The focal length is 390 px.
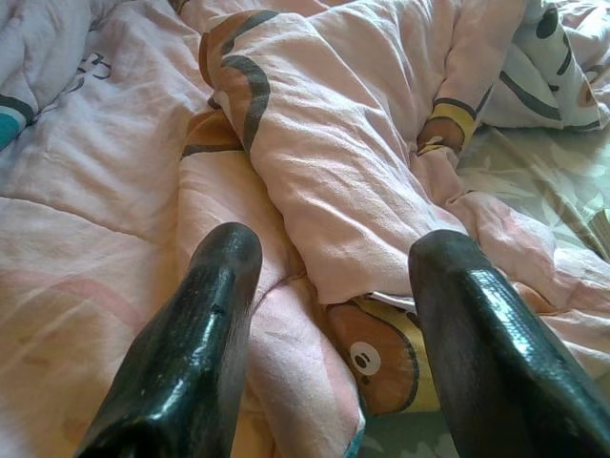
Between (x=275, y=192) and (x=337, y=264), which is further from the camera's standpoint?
(x=275, y=192)

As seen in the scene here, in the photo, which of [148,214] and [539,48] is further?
[539,48]

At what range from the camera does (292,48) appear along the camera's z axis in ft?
0.757

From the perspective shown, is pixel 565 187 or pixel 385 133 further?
pixel 565 187

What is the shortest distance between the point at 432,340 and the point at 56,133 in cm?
26.1

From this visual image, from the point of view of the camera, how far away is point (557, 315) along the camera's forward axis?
0.703ft

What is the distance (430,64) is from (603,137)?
0.813 ft

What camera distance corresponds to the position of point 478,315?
6.6cm

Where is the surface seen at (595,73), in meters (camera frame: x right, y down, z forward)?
(0.319, -0.171, 0.420)

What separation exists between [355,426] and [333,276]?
0.187 feet

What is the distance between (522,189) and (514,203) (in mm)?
24

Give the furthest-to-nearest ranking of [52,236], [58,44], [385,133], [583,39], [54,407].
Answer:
[583,39] → [58,44] → [385,133] → [52,236] → [54,407]

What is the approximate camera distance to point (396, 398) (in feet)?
0.497

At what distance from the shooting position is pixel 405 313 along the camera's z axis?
16.5 centimetres

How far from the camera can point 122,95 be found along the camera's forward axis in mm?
289

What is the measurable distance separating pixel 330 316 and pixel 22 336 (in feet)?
0.445

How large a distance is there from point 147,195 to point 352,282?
0.443ft

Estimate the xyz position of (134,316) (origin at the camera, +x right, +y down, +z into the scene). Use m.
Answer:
(-0.077, 0.040, 0.173)

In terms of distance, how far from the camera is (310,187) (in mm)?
177

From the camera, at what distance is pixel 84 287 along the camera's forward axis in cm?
18.0

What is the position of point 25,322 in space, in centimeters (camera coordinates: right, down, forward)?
(-12.6, 4.2, 17.1)

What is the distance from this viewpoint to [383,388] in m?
0.152

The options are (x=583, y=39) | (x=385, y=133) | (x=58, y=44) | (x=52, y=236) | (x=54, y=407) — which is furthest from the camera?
(x=583, y=39)
